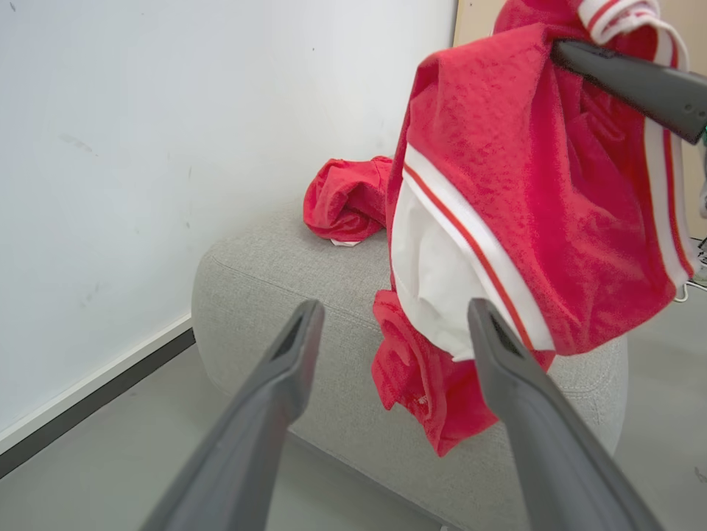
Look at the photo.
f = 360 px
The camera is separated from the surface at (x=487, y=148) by 164 millimetres.
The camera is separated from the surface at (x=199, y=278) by 506 millimetres.
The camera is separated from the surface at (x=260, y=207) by 874 millimetres.
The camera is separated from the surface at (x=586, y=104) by 171 millimetres.
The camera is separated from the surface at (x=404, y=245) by 204 millimetres.
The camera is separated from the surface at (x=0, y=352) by 524 millimetres.
